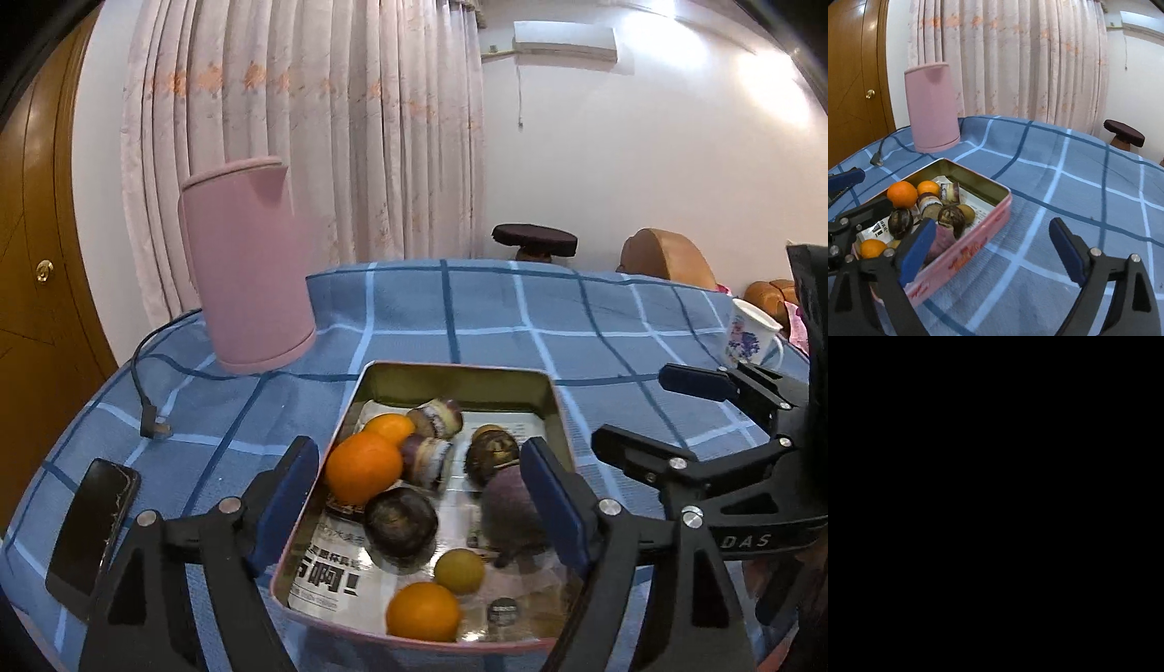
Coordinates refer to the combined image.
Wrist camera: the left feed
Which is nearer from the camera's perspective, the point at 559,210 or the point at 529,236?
the point at 529,236

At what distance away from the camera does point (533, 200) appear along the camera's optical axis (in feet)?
7.429

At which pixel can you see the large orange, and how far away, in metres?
(362, 468), 0.165 metres

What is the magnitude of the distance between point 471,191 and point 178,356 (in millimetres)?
2312

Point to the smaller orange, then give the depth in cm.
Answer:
[389,427], 21.1 cm

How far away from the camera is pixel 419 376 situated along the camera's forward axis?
0.856 ft

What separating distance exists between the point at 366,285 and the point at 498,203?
7.915 feet

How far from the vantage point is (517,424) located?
0.252 meters

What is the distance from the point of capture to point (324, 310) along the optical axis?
430 millimetres

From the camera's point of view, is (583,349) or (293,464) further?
(583,349)

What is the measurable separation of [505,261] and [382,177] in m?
1.067

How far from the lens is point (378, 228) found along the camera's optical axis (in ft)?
4.458

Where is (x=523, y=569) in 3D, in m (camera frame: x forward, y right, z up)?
(0.148, 0.063, -0.125)

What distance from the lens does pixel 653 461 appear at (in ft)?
0.319

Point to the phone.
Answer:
[92, 527]

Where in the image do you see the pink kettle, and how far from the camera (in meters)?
[245, 268], 0.277 meters

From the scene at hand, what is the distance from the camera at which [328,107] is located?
0.907 m

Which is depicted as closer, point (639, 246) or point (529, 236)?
point (639, 246)

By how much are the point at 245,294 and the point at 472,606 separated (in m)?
0.327

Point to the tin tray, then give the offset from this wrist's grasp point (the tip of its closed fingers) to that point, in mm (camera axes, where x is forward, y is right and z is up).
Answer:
(456, 373), offset (124, 32, 21)

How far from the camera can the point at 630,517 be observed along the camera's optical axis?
0.063 metres

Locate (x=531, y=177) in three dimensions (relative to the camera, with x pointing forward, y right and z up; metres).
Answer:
(2.172, 0.935, 1.451)
